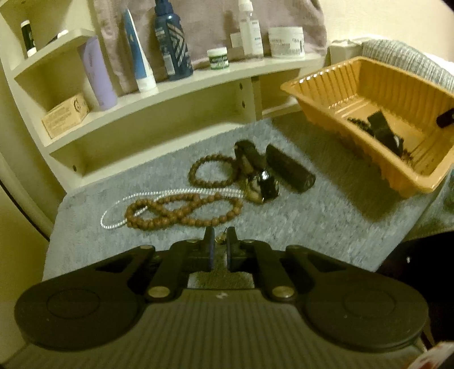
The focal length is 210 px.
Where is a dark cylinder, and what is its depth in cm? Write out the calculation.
Location: (288, 167)
Edges: (280, 177), (295, 159)
Apparent size = √((295 - 280)² + (177 - 159)²) = 23 px
True size ≈ 2.5 cm
Distance from the camera = focal length × true size / apparent size = 210 × 2.5 / 23 = 22.8 cm
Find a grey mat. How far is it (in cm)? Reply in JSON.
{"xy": [311, 226], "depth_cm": 16.8}
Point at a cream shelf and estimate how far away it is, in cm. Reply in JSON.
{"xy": [170, 94], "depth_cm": 25.2}
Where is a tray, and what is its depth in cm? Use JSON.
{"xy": [382, 79], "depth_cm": 25.7}
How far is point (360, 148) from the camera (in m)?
0.203
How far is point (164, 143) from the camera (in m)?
0.343
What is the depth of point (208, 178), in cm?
24.4
